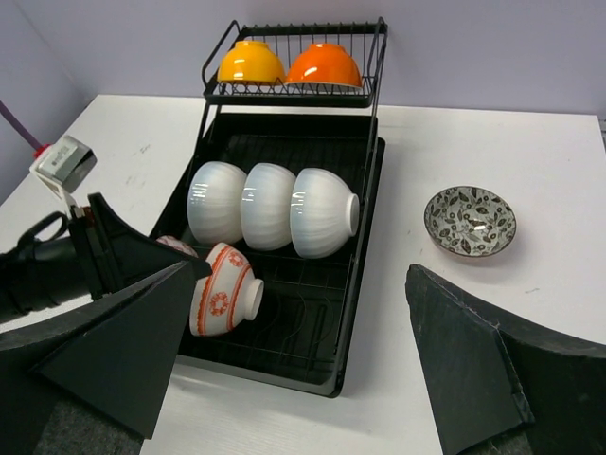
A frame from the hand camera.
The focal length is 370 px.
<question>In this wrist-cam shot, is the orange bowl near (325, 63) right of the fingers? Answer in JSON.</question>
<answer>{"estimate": true}</answer>
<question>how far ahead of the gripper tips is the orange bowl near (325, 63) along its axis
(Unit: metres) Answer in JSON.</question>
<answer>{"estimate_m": 0.429}</answer>
